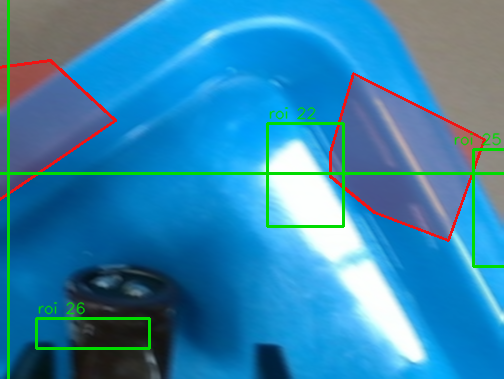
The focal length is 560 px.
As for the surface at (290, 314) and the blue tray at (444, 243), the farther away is the surface at (290, 314).
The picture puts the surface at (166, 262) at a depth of 15.5 cm.
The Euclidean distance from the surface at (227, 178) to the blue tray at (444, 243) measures 5.6 cm.
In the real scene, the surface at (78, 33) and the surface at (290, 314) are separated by 9.9 cm, point to point.
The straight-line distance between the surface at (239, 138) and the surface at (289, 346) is 6.4 cm.
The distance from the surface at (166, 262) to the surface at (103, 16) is 6.9 cm.
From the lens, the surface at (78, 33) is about 14.5 cm away.
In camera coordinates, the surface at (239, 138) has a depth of 15.2 cm.
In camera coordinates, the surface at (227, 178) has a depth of 15.4 cm.
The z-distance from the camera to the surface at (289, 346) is 16.8 cm.
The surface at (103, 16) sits 14.5 cm from the camera.
